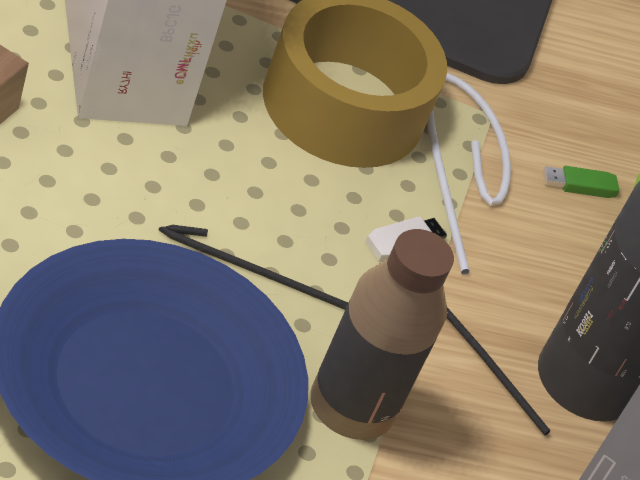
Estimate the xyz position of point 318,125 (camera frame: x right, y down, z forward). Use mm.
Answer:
(-1, -66, 1140)

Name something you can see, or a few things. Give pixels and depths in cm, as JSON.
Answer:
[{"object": "bottle", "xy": [384, 338], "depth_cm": 96.7}]

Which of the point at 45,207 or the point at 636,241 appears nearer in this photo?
the point at 636,241

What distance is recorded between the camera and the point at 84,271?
1.031 meters

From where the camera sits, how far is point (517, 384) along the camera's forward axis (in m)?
1.083

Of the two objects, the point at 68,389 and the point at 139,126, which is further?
the point at 139,126

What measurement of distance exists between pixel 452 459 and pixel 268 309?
0.410 ft

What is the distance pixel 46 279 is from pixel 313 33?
260 millimetres

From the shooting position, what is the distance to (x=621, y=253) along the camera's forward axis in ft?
3.298

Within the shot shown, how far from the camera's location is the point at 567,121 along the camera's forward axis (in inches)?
48.81

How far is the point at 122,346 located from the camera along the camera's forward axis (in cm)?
102.0

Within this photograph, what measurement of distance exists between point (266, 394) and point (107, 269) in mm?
108

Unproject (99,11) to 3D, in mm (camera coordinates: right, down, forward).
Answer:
(-121, -125, 1079)

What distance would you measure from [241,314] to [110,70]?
164 mm

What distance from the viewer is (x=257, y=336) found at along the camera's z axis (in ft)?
3.398

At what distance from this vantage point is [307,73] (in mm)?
1129

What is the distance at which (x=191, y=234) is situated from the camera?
1.087 m
